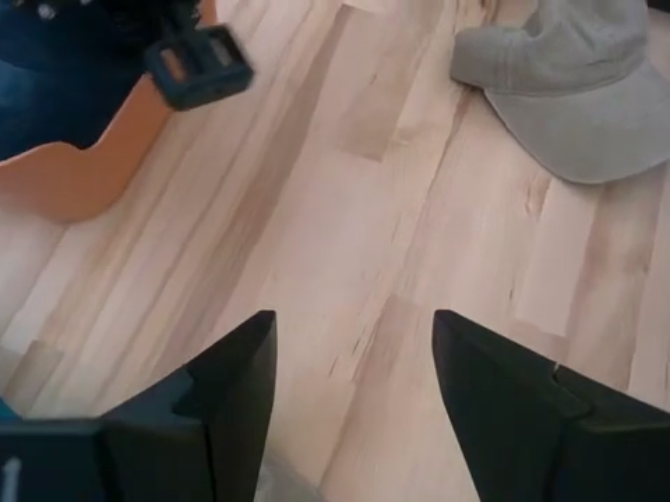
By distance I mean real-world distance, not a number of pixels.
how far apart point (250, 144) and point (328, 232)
10.5 centimeters
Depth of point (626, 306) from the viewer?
36.0 centimeters
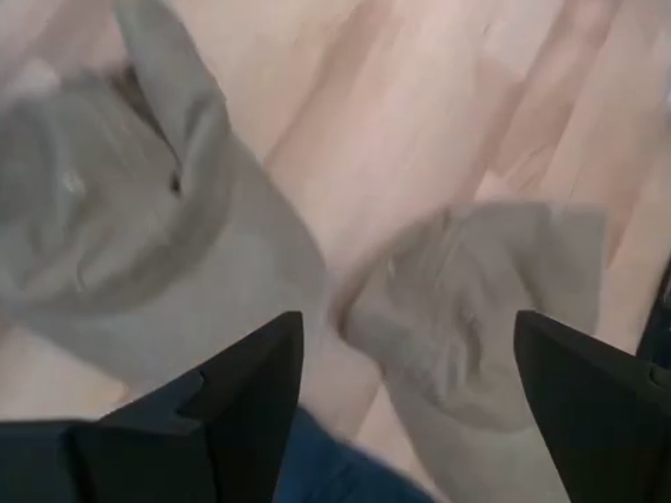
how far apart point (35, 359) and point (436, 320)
22.1 centimeters
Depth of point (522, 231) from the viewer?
31.2 centimeters
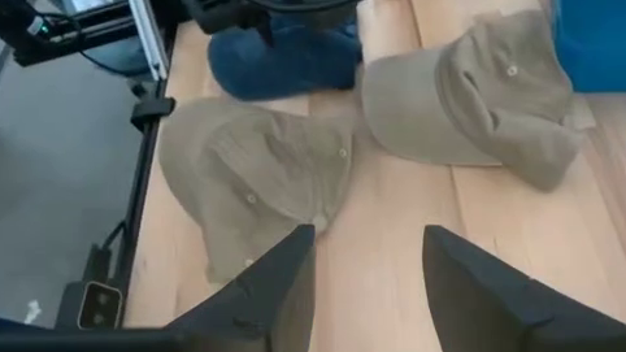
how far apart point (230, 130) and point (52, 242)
147.1 centimeters
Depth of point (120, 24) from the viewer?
65.1 centimeters
